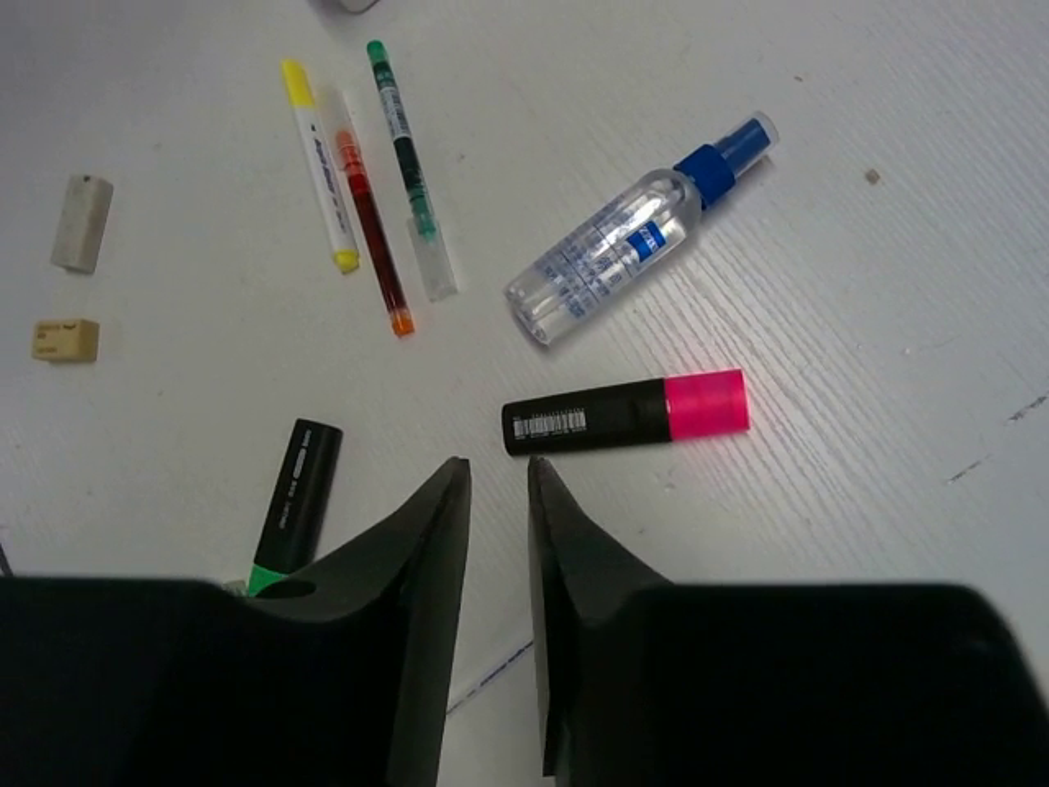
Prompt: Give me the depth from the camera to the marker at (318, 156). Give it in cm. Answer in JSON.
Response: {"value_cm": 32.9}

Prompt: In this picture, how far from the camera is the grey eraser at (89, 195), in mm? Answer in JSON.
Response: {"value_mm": 363}

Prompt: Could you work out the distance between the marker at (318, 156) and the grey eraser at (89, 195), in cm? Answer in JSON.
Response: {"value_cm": 14.7}

